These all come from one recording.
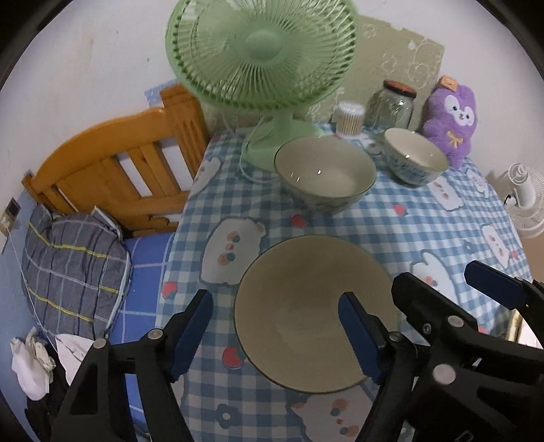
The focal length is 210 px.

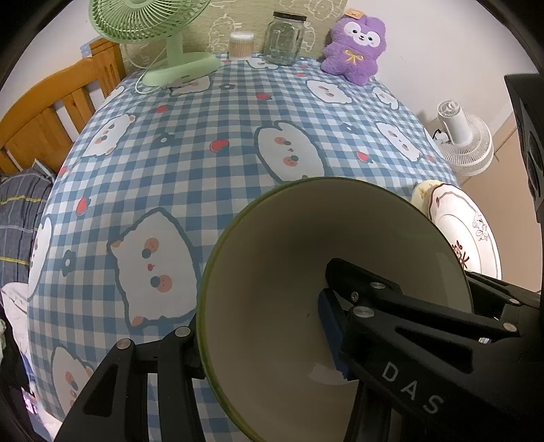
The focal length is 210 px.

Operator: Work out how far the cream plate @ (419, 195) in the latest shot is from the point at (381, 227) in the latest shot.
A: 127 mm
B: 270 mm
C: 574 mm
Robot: A
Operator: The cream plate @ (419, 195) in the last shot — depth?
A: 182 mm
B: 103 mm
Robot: A
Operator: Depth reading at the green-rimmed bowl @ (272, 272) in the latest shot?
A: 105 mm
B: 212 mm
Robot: A
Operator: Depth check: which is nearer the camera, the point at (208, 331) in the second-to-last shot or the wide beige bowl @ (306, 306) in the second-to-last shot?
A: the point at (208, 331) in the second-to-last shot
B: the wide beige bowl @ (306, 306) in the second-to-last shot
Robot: B
